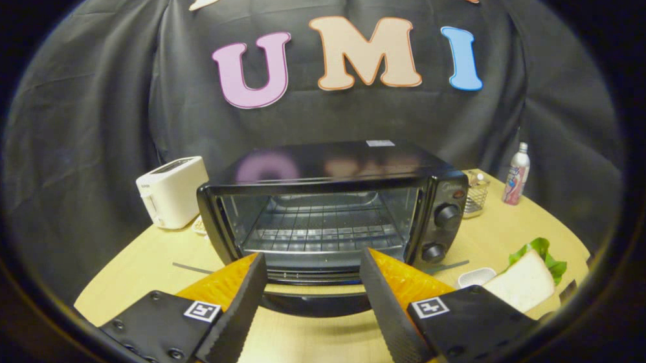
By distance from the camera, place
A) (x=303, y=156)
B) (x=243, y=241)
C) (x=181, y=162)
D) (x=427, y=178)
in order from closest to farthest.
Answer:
(x=427, y=178), (x=243, y=241), (x=303, y=156), (x=181, y=162)

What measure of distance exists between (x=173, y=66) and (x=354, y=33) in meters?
0.72

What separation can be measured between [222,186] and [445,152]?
750 mm

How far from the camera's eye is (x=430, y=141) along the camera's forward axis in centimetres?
68.0

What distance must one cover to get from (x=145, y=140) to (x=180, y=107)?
0.23 metres

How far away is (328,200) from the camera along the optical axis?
0.45 metres

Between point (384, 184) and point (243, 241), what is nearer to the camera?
point (384, 184)

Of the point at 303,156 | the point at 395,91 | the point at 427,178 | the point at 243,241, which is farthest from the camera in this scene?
the point at 395,91

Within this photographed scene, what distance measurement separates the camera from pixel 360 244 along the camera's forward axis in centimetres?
32.2

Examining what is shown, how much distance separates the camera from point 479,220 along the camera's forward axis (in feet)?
1.31

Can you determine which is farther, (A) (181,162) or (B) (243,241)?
(A) (181,162)

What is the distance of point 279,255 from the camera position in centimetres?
31.6

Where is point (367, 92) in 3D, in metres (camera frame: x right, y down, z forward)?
(0.148, -0.327, 0.620)

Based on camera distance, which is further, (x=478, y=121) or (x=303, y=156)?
(x=478, y=121)

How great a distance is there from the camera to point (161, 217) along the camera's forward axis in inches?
15.83

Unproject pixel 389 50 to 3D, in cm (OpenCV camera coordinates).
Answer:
(22.5, -48.9, 54.4)

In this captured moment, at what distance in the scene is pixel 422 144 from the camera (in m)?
0.69

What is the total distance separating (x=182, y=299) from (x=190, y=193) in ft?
1.64

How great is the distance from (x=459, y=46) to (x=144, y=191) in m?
1.13

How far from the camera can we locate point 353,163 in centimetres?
27.4

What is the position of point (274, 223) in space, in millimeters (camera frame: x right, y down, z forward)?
(-89, 91, 382)

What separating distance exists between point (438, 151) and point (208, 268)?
798 mm

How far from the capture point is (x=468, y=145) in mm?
667
